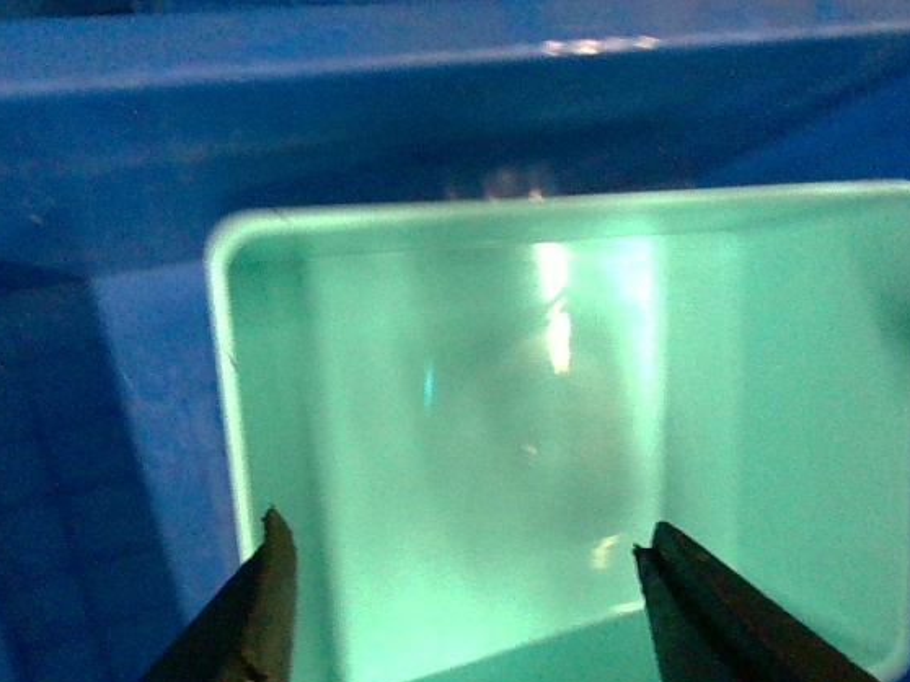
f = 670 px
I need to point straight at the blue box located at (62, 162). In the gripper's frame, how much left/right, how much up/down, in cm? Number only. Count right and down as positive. (-9.9, -3.9)
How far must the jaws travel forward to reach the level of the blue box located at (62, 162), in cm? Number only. 10.4
